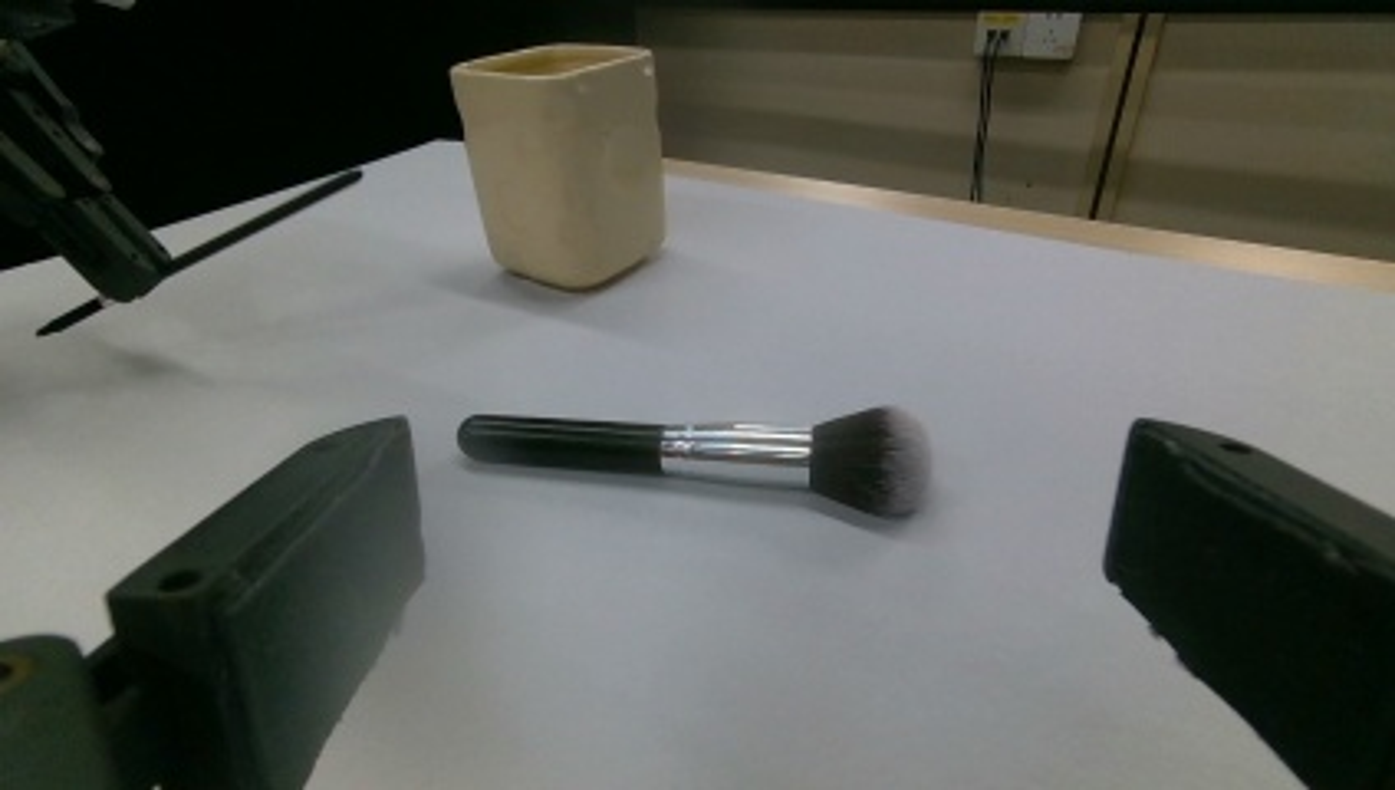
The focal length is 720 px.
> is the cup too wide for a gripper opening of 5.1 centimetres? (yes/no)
yes
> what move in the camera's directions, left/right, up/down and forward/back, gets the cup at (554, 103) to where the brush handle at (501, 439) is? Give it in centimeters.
left 0.6, down 14.7, back 6.4
